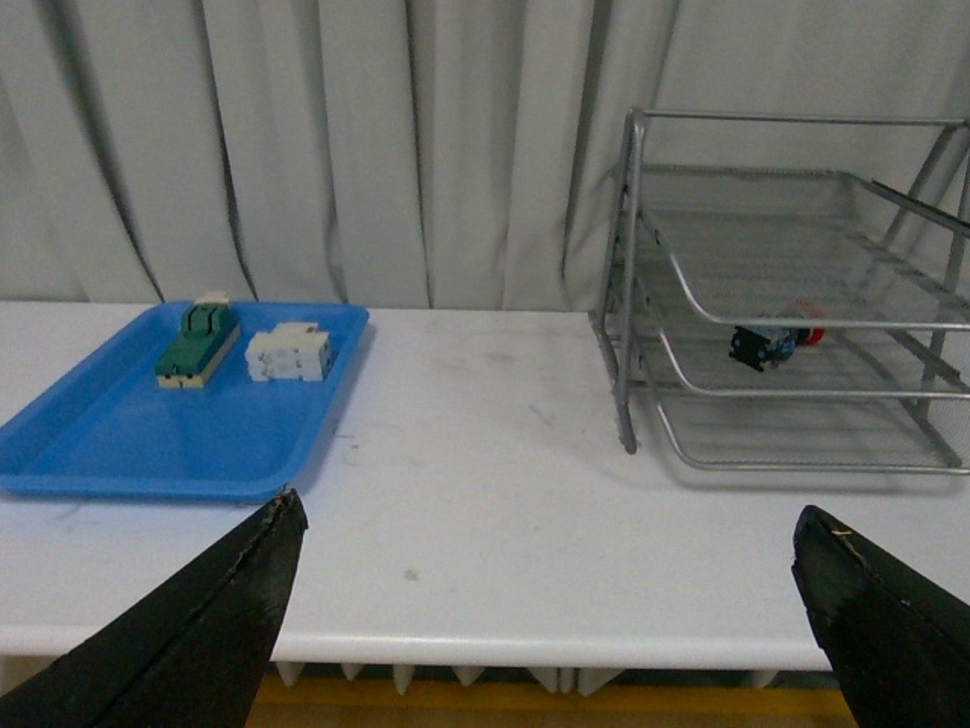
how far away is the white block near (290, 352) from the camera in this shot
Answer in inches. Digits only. 24.2
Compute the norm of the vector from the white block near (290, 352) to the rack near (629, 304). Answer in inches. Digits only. 13.3
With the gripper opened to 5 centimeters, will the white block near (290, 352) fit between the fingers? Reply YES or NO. NO
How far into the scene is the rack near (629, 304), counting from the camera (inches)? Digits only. 21.6
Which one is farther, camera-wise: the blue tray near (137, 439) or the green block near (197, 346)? green block
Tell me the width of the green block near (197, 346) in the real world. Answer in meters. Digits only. 0.057
